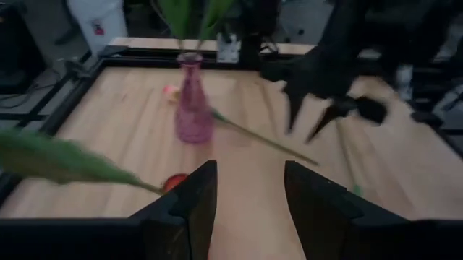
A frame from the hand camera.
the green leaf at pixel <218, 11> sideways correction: Left 2.8 centimeters.
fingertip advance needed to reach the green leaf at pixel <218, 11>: 20.9 centimeters.
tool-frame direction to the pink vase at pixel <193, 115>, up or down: Down.
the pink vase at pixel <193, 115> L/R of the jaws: Left.
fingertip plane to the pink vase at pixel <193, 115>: 27.8 centimeters.
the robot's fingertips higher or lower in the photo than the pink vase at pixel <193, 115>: Lower.
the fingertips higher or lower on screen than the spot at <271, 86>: Lower.
